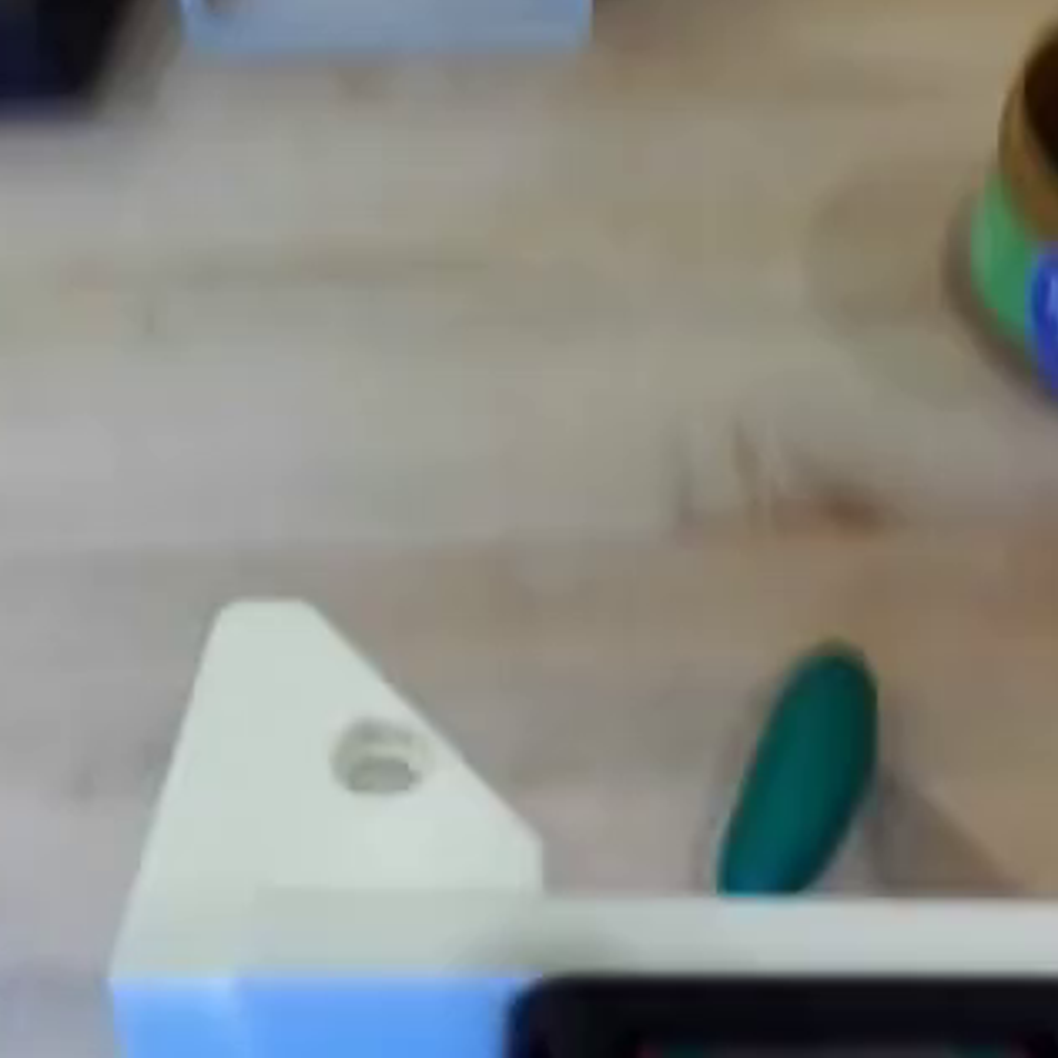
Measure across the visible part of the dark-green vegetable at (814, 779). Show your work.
Actual size ≈ 3.4 cm
Endpoints: (753, 756), (863, 798)
Apparent size = √((863 − 753)² + (798 − 756)²) = 118 px
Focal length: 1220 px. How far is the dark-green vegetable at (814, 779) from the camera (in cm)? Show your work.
Depth = focal length × actual size / apparent size = 1220 × 3.4 / 118 = 35.2 cm
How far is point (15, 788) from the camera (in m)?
0.394
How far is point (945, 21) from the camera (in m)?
0.563
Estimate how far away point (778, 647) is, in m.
0.412
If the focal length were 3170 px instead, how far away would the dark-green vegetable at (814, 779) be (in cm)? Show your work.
Depth = focal length × actual size / apparent size = 3170 × 3.4 / 118 = 91.3 cm
